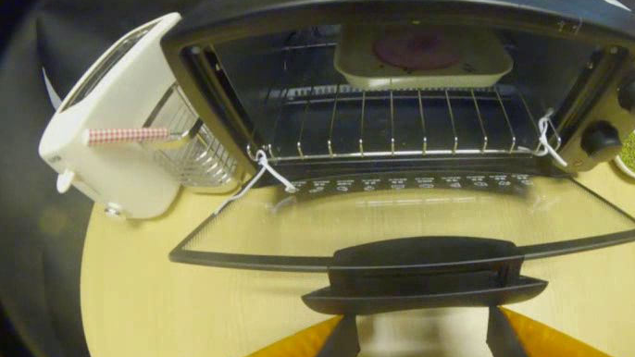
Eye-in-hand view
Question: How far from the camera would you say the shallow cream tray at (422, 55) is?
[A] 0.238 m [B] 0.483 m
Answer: A

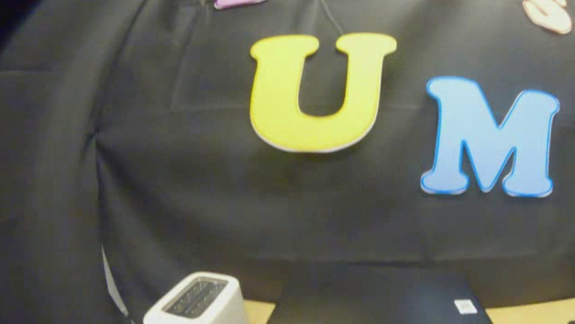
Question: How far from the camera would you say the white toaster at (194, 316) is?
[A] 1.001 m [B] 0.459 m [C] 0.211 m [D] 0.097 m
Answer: B

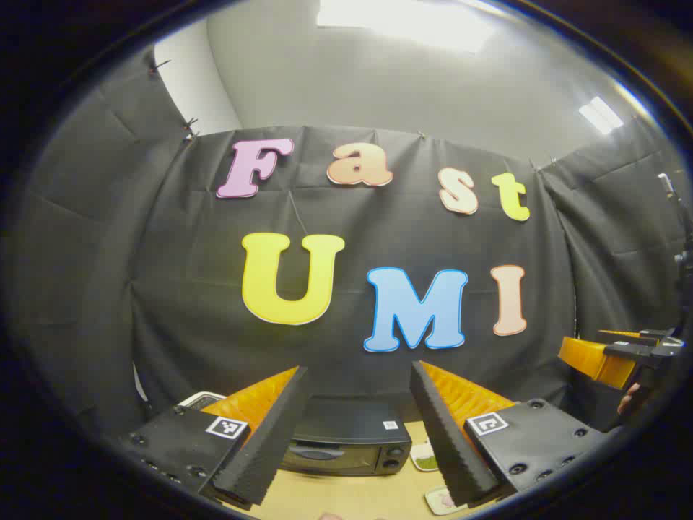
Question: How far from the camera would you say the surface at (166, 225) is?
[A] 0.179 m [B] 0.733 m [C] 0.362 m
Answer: B

